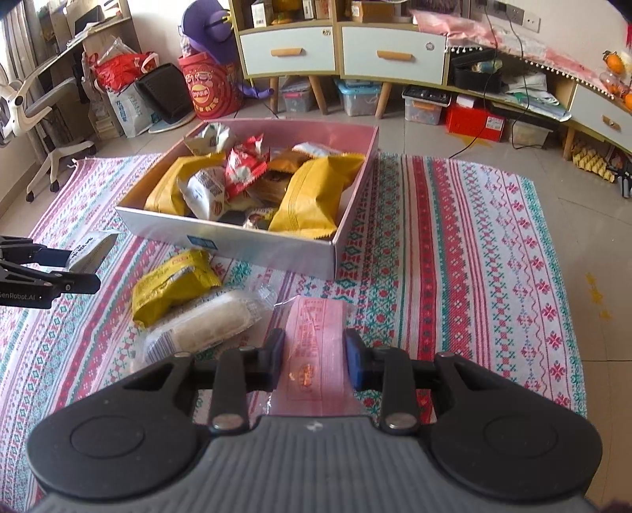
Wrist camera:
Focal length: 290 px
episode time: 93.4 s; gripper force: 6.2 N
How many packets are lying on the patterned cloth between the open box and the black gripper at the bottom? There are three packets lying there.
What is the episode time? 93.4 s
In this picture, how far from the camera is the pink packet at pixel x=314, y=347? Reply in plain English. Maybe 0.129 m.
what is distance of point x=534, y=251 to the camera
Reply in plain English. The camera is 0.241 m from point x=534, y=251.
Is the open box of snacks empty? No, it has several packets in it.
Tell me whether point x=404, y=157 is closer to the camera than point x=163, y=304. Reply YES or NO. NO
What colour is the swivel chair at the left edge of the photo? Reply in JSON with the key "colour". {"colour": "white"}
